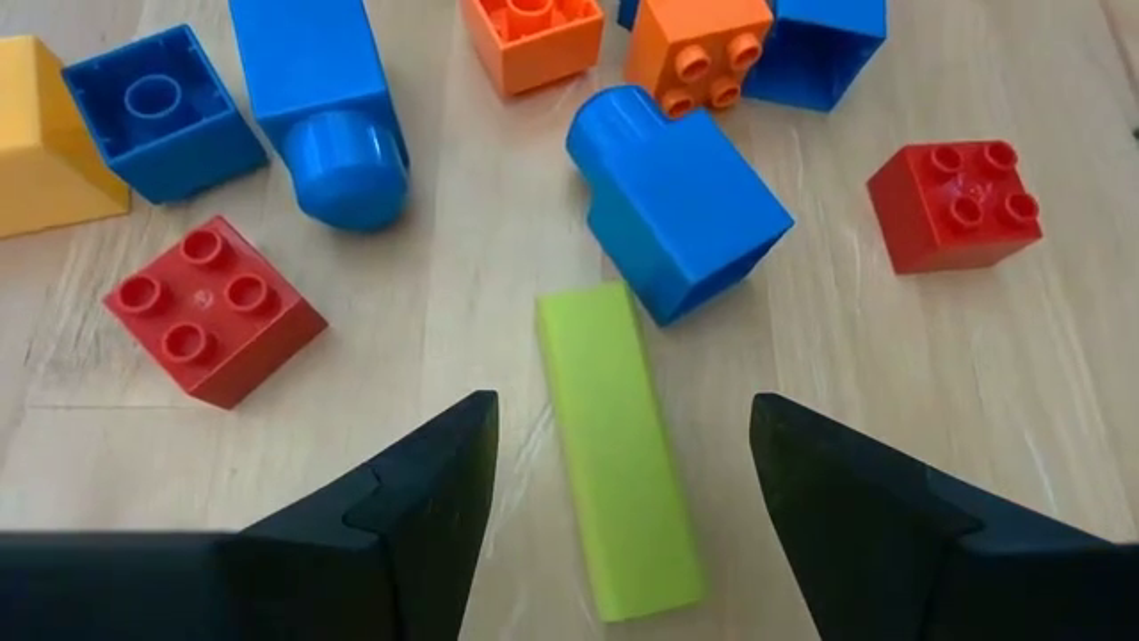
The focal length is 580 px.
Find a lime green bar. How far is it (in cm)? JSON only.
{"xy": [620, 444], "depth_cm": 13.2}
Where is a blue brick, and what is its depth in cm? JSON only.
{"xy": [686, 196], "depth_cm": 13.6}
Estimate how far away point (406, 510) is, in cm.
6.4
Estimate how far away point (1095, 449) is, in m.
0.156
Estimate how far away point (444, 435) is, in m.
0.085
